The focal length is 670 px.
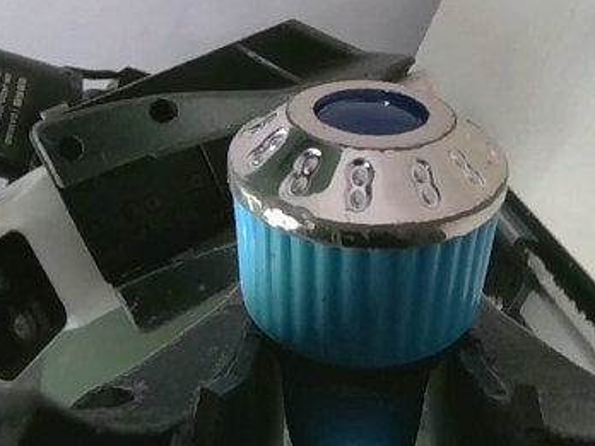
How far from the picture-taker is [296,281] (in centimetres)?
8.4

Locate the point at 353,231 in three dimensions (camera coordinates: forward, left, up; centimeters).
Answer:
(7.5, -0.6, -0.1)

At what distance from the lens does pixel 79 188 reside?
9.19 inches

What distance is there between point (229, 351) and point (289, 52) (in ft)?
0.55

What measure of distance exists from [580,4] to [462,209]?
48.5 centimetres

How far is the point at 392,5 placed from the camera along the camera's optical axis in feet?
2.50

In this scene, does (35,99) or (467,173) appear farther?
(35,99)

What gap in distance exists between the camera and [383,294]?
8.1 cm

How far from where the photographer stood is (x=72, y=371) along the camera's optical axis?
92.6cm

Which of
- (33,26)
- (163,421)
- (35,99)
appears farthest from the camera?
(33,26)

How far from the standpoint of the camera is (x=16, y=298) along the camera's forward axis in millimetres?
235

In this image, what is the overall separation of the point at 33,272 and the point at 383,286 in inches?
7.64

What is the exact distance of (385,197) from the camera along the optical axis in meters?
0.08

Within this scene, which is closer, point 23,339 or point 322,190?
point 322,190

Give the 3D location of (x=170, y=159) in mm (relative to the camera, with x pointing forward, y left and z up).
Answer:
(242, 45, 23)

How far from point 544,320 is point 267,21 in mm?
463

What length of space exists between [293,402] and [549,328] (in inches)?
15.70

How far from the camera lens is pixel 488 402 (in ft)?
0.26

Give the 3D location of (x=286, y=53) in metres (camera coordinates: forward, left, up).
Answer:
(0.241, 0.004, 0.061)

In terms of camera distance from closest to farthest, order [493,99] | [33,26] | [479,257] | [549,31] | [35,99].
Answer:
[479,257] < [35,99] < [549,31] < [493,99] < [33,26]

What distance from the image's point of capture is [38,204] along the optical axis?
0.24 metres

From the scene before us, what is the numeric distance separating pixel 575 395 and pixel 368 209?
0.03 m

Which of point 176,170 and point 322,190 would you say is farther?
point 176,170
